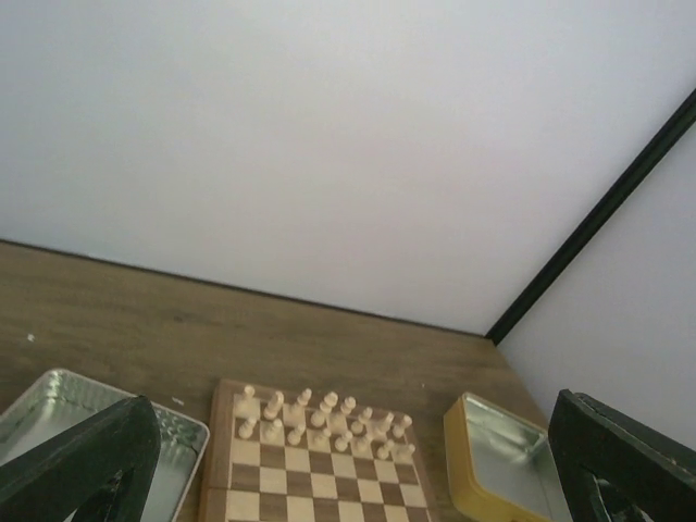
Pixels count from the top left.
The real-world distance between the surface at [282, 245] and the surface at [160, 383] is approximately 313 mm.
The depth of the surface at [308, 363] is 674 mm.
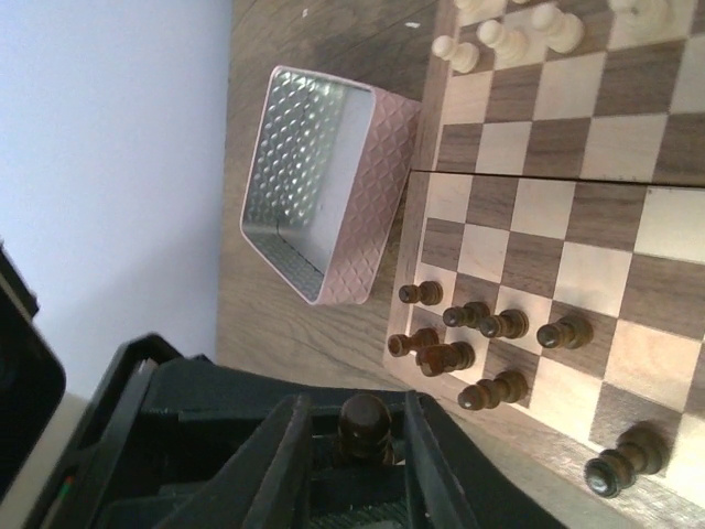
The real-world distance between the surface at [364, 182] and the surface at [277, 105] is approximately 173 mm.
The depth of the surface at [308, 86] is 431 mm.
